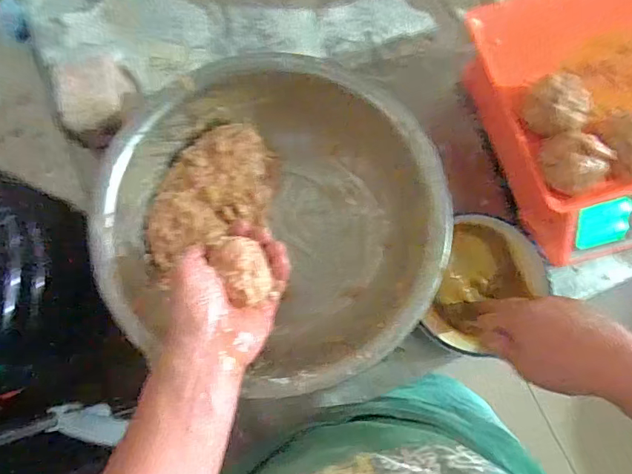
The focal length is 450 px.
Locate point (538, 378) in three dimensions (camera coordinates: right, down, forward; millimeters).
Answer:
(185, 118, 374)

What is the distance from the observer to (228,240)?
0.395 m

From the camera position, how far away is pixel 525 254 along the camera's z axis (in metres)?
0.496

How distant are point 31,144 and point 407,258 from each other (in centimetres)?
53.2

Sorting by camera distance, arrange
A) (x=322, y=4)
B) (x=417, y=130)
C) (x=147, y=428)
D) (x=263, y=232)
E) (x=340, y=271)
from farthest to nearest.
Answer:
1. (x=322, y=4)
2. (x=340, y=271)
3. (x=417, y=130)
4. (x=263, y=232)
5. (x=147, y=428)

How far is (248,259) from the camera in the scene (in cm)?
38.1

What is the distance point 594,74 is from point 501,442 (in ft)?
1.293

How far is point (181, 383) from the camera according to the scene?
320 mm

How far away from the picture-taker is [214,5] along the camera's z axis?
0.640m

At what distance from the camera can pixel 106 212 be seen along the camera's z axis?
18.25 inches

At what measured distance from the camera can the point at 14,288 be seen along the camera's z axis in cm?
39.9

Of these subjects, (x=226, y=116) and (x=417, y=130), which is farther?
(x=226, y=116)

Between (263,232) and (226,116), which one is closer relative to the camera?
(263,232)

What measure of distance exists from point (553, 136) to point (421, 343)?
26.4 cm

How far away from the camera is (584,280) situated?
0.536 m

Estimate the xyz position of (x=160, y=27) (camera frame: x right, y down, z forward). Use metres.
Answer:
(-0.216, -0.291, 0.624)

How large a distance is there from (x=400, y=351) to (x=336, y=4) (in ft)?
1.584

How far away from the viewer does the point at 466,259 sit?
52.6 centimetres

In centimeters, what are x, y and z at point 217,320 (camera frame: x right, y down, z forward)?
(-7.6, 6.5, 34.9)

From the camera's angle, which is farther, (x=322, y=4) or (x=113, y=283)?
(x=322, y=4)

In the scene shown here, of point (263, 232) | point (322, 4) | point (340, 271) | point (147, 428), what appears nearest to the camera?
point (147, 428)

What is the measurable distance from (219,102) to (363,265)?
0.256m

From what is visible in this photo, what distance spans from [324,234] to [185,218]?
16.6cm
